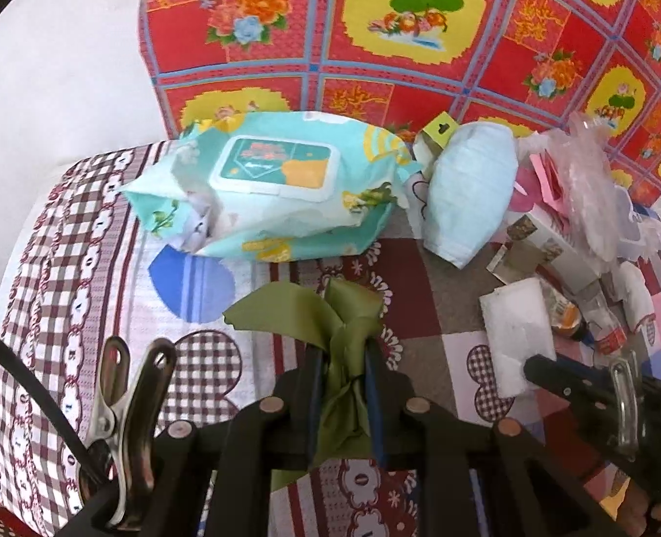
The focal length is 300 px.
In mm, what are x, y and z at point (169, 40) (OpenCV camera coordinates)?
(-134, -186, 165)

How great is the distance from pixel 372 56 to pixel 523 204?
18.2cm

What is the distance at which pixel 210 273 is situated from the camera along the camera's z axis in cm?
20.2

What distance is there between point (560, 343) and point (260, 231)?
0.848ft

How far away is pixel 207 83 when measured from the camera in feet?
0.71

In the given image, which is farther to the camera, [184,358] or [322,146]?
[322,146]

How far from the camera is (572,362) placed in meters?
0.14

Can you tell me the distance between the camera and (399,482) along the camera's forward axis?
0.477 feet

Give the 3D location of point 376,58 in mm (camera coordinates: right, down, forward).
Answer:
(38, -182, 212)

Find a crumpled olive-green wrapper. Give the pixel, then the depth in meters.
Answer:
(331, 322), 0.121 meters

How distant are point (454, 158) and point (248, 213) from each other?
162mm

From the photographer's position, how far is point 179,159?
19.0cm

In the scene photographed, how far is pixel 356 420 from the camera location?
10.4 centimetres

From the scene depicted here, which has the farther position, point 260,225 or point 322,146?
point 322,146

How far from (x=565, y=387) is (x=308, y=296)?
0.509 ft

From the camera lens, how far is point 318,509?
134 mm

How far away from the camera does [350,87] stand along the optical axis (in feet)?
0.79

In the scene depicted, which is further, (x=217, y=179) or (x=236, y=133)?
(x=236, y=133)
